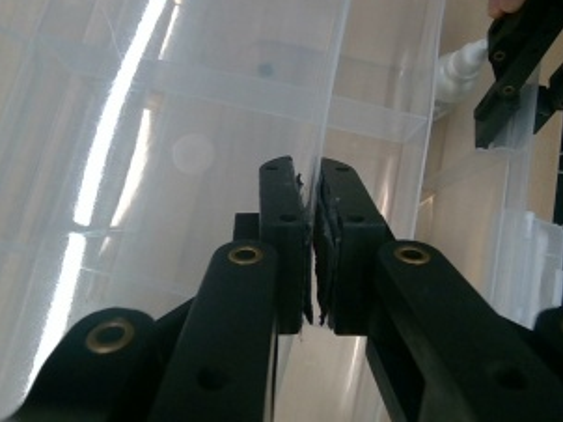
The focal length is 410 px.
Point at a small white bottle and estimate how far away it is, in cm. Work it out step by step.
Location: (459, 64)
Edge pixels: (436, 69), (474, 85)
Apparent size = sqrt((474 - 436)**2 + (85 - 69)**2) = 41 px
True size ~ 2.6 cm
Depth = focal length * true size / apparent size = 410 * 2.6 / 41 = 26.0 cm
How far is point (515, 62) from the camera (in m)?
0.194
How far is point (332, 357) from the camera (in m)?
0.281
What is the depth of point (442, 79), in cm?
26.2
